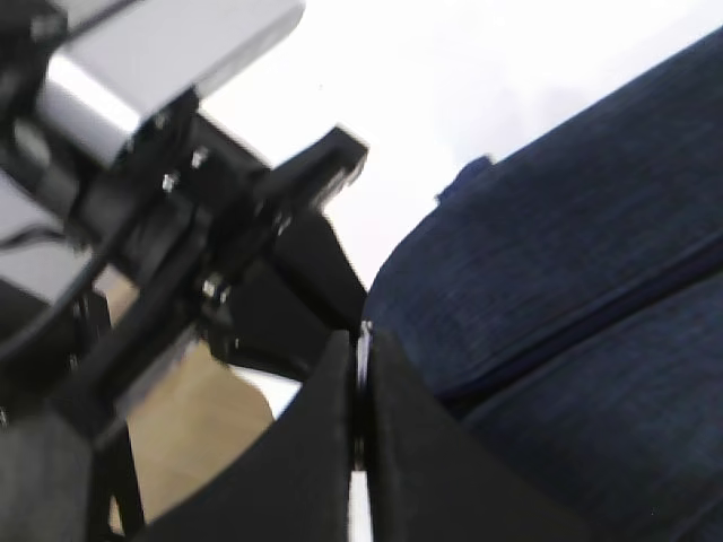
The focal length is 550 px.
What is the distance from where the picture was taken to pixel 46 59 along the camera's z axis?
160 millimetres

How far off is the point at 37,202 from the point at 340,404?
153 millimetres

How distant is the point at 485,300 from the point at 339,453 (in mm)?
81

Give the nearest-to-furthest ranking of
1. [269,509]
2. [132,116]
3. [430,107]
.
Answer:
[269,509] < [132,116] < [430,107]

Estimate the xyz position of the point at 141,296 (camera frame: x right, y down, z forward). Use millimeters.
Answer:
(-72, 15, 180)

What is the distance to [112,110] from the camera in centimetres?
16.0

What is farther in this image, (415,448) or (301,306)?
(301,306)

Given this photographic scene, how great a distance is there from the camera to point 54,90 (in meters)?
0.162

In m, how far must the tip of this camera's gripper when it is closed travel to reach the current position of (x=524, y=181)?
0.077

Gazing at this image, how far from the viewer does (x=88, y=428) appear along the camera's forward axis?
16.3 cm

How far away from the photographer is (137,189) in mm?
180

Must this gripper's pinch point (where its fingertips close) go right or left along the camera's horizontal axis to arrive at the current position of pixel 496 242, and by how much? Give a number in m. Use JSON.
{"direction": "right", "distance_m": 0.038}

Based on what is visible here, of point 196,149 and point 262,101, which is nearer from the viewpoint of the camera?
point 196,149

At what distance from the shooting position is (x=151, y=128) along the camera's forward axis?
0.173m

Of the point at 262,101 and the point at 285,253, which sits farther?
the point at 262,101

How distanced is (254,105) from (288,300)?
43.8 cm

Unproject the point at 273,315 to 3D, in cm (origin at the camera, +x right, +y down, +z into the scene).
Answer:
(-3.1, 2.3, 19.1)

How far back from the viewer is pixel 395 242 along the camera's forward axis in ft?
1.383

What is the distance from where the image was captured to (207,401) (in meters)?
1.520

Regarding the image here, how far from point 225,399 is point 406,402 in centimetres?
150.0

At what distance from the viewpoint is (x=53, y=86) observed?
0.162 m

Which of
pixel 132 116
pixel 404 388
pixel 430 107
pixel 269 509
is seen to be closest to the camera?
pixel 269 509

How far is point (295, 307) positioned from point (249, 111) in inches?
17.22

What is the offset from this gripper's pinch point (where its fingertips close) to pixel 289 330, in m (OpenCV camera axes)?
(-0.025, 0.002, 0.070)

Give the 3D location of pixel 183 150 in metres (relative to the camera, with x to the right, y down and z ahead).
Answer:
(-0.061, -0.034, 0.188)

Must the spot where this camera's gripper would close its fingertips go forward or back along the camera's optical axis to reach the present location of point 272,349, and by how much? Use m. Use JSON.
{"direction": "forward", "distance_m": 0.069}

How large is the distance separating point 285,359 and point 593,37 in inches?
13.87
